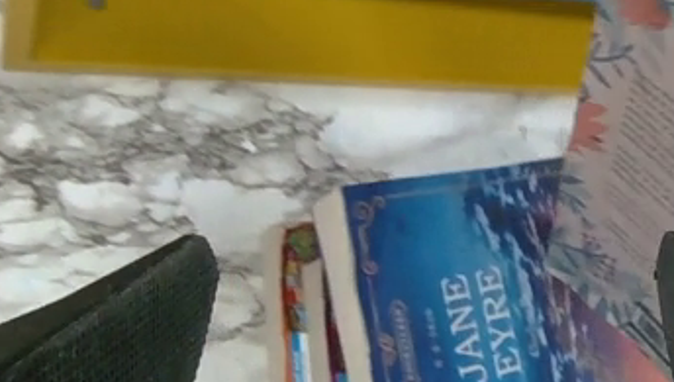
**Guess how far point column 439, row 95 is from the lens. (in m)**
0.541 metres.

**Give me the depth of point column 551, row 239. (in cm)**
39.6 centimetres.

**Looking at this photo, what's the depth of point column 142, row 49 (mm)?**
469 millimetres.

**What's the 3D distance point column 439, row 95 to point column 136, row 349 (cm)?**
44.0 centimetres.

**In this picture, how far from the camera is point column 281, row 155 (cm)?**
49.2 centimetres.

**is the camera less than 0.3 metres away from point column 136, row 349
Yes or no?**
Yes.

